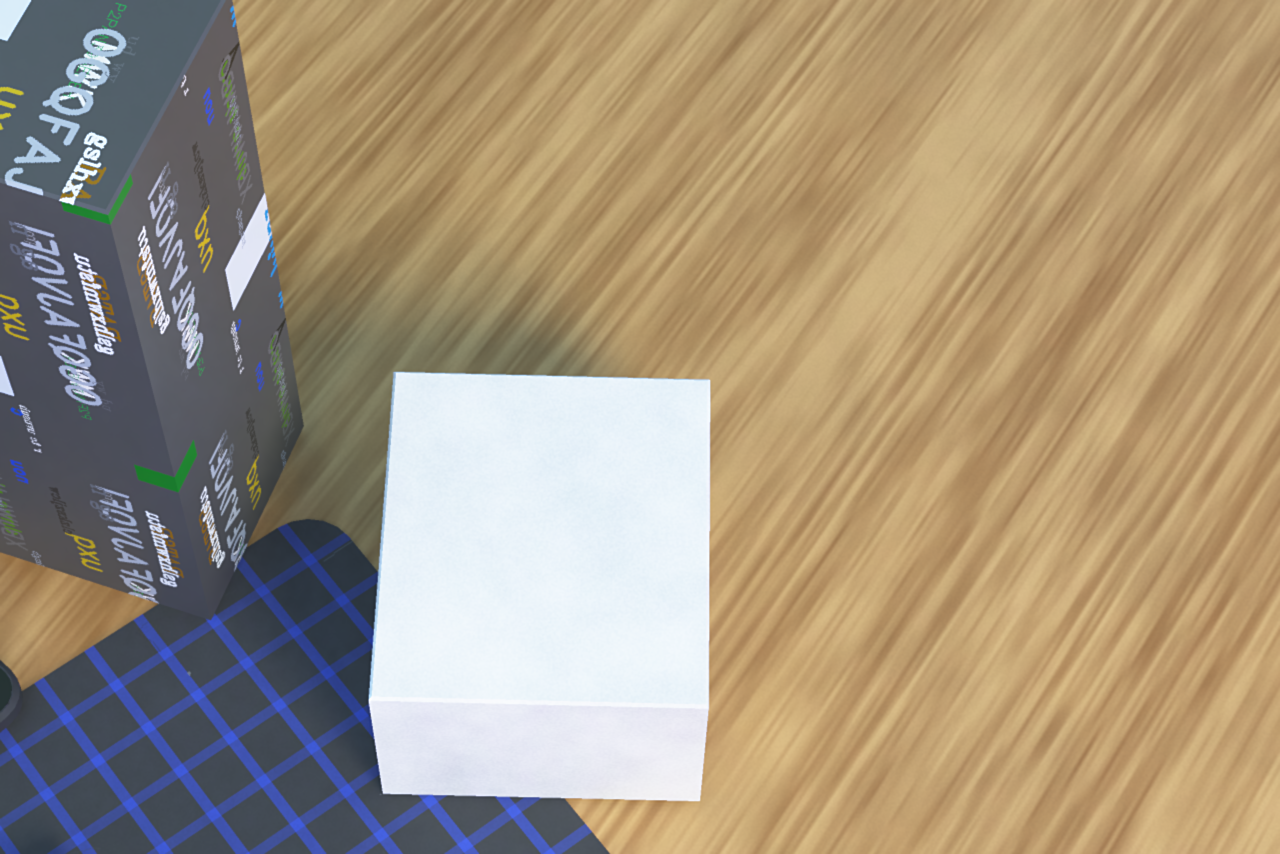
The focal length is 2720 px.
Operator: So how far away from us is the box at column 544, row 587 in this picture?
Robot: Approximately 745 mm.
Operator: what depth is the spot at column 1020, row 482 at
Robot: Approximately 840 mm.
Operator: Is the spot at column 597, row 19 further away from the camera than the spot at column 450, row 568? (yes/no)
Robot: Yes.
Operator: In this image, which is closer: the spot at column 667, row 651 or the spot at column 866, row 104?
Robot: The spot at column 667, row 651.
Operator: Guess how far the spot at column 1035, row 449 is from the lens.
Robot: Approximately 846 mm.
